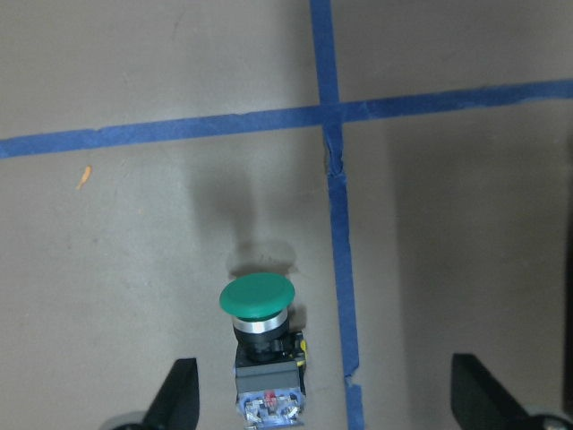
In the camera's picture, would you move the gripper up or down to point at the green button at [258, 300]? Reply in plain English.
Judging by the wrist camera, the tool tip reaches alignment with the green button at [258, 300] by moving up.
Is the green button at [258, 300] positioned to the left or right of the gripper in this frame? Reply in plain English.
Relative to my fingers, the green button at [258, 300] is on my left.
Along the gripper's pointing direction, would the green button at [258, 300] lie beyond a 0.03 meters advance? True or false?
true
